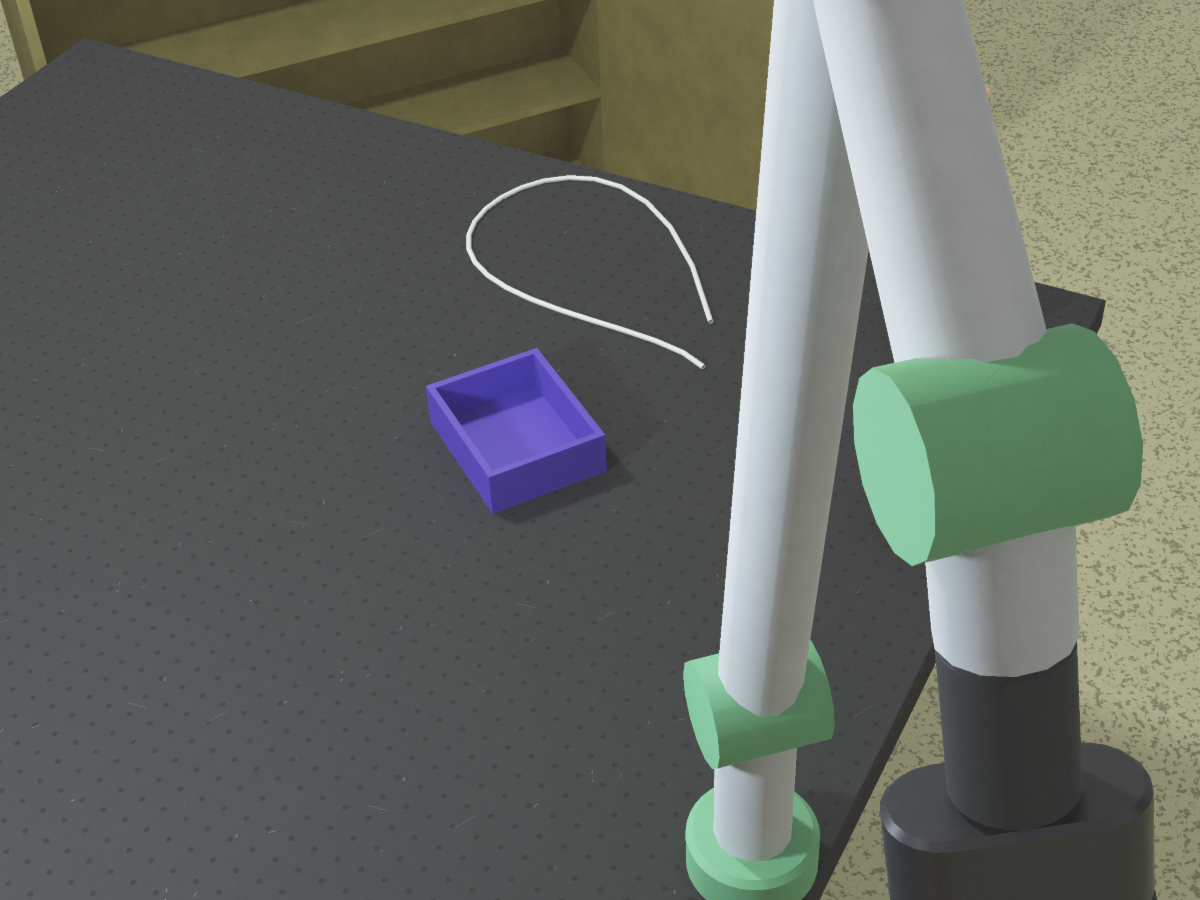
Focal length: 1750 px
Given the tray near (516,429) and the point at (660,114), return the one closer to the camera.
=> tray near (516,429)
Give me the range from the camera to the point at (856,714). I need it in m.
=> 1.13
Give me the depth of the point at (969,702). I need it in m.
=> 0.55
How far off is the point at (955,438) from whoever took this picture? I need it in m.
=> 0.49
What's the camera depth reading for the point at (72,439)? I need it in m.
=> 1.36
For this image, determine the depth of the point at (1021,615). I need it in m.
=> 0.53
